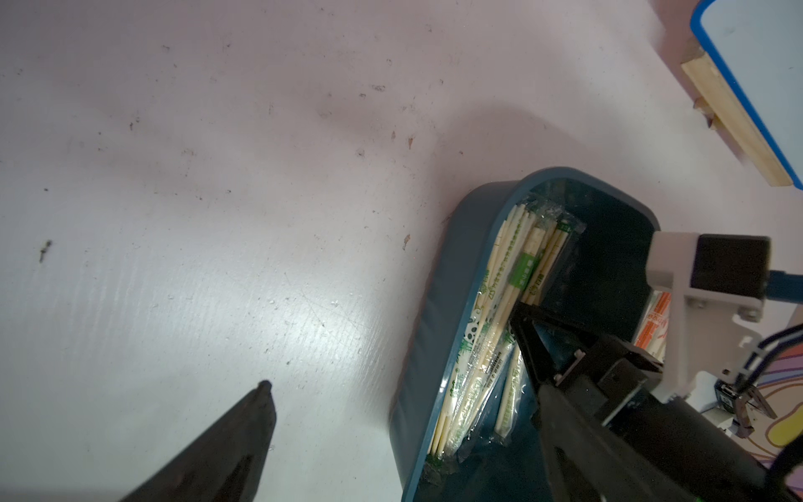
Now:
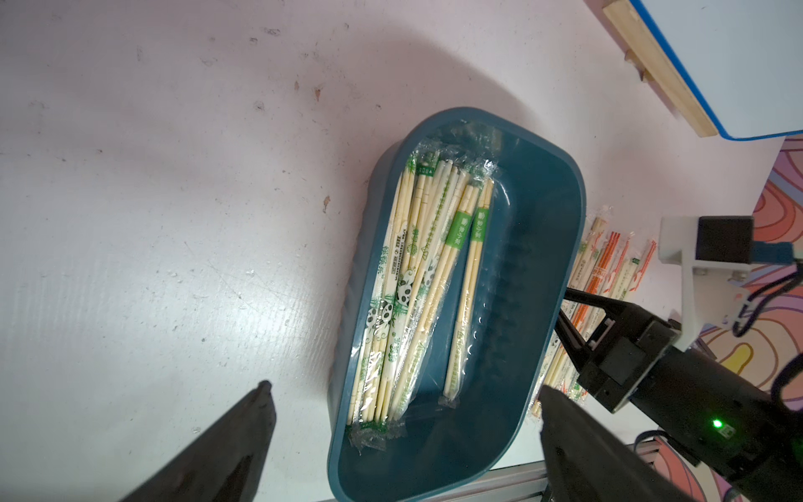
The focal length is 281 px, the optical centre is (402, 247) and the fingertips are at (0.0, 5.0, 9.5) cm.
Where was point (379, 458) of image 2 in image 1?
[431, 492]
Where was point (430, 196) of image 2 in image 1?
[502, 239]
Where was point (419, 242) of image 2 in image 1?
[488, 282]
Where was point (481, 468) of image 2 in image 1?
out of view
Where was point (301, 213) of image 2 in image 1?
[384, 249]
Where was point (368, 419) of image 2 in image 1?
[428, 452]
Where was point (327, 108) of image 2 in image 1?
[417, 155]
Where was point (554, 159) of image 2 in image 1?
[632, 212]
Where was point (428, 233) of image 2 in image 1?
[497, 273]
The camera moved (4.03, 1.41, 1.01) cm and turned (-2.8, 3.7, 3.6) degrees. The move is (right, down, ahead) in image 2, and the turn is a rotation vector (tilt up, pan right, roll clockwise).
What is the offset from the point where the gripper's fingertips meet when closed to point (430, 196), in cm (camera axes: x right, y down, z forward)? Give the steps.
Match in image 1: (502, 239)
Lens distortion: small
Corrected for the turn = (502, 239) rotated by (2.8, -3.7, -3.6) degrees = (481, 220)
Shift in x = 481 - 430 = 51 px
Pixels from centre = 481 - 402 = 79 px
Depth = (focal length × move right - pixels from centre × move ahead) / shift = (281 × 4.03 - 79 × 1.01) / 51 = (1132.43 - 79.79) / 51 = 1052.64 / 51 = 20.6 cm
Right of the camera ≈ 2.1 cm
Down from the camera ≈ -3.5 cm
Offset = (right, down, depth) - fingertips = (2.1, -3.5, 20.6) - (0.0, 5.0, 9.5) = (2.1, -8.5, 11.1) cm
If I closed now, would that point be between the fingertips? no
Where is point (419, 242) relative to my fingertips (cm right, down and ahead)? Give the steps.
Match in image 1: (488, 282)
Lens distortion: small
Corrected for the turn = (488, 282) rotated by (2.8, -3.7, -3.6) degrees = (470, 263)
Shift in x = 470 - 419 = 51 px
Pixels from centre = 470 - 402 = 68 px
Depth = (focal length × move right - pixels from centre × move ahead) / shift = (281 × 4.03 - 68 × 1.01) / 51 = (1132.43 - 68.68) / 51 = 1063.75 / 51 = 20.9 cm
Right of the camera = (x - centre x) × depth / focal length = (419 - 402) × 20.9 / 281 = 1.3 cm
Down from the camera = (y - centre y) × depth / focal length = (242 - 247) × 20.9 / 281 = -0.4 cm
Offset = (right, down, depth) - fingertips = (1.3, -0.4, 20.9) - (0.0, 5.0, 9.5) = (1.3, -5.4, 11.4) cm
If I closed now, would that point be between the fingertips? no
